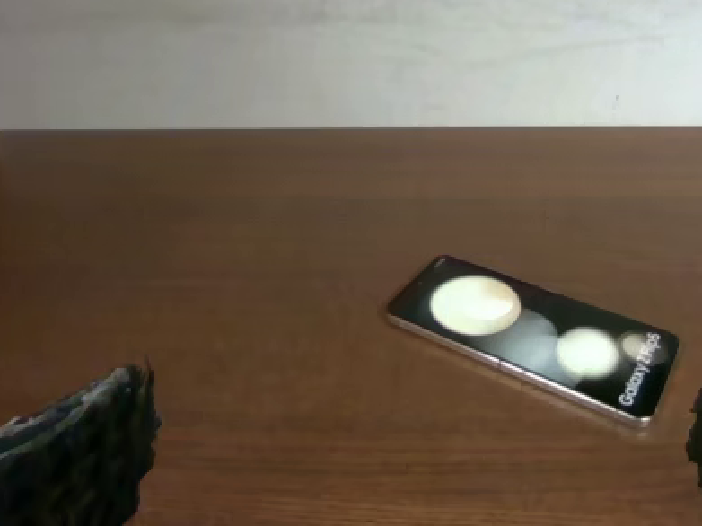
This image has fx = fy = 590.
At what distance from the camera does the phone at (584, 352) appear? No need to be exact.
Roughly 0.34 metres.
